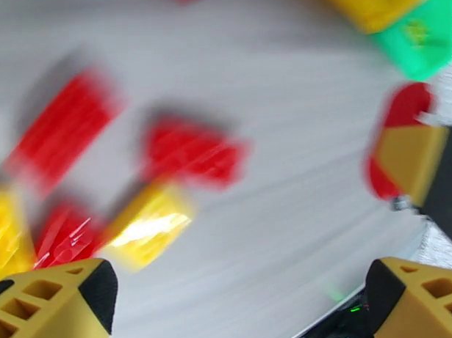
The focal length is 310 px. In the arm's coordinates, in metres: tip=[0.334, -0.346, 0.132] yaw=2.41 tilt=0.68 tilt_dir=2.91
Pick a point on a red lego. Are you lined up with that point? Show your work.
Red lego: pixel (78, 115)
Going straight down, the gripper lands at: (125, 185)
Offset right in the image ≈ -0.029 m
Offset up in the image ≈ 0.048 m
Image right, in the arm's axes = (cos(yaw), sin(yaw)) = (cos(2.41), sin(2.41)) = (-0.744, 0.668)
Image up, in the arm's axes = (-sin(yaw), cos(yaw)) = (-0.668, -0.744)
Move = offset right × image right + offset up × image up = -0.029 × (-0.744, 0.668) + 0.048 × (-0.668, -0.744) = (-0.010, -0.055) m
Goal = tip + move = (0.334, -0.346) + (-0.010, -0.055) = (0.324, -0.401) m
Distance to move = √((-0.010)² + (-0.055)²) = 0.056 m
Lined up (within 0.02 m)? 0.056 ≥ 0.02, so no
